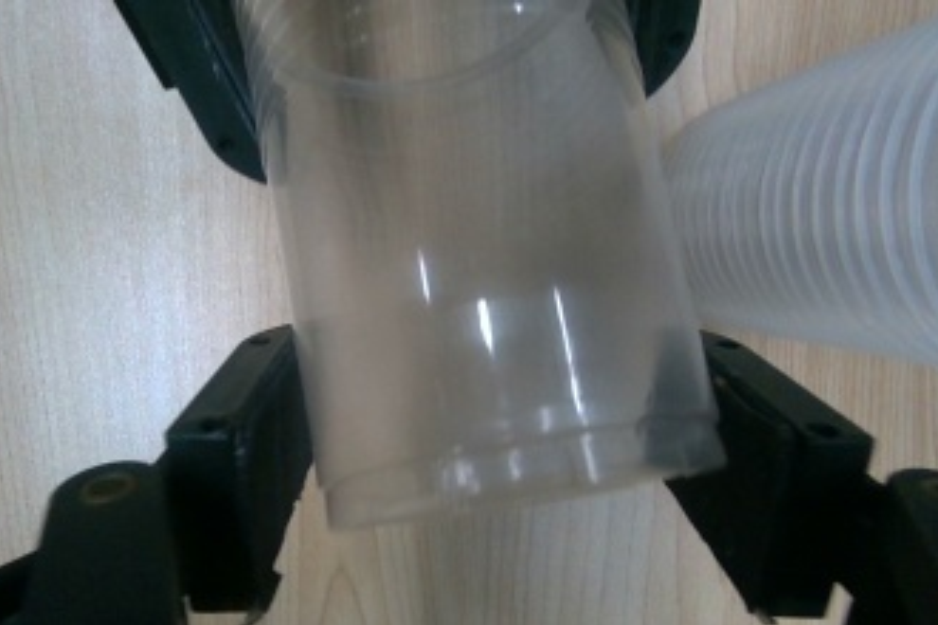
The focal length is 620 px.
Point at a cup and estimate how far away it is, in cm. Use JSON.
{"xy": [504, 376], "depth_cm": 6.7}
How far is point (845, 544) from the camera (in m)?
0.070
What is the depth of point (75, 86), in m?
0.163
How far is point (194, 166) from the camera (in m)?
0.170
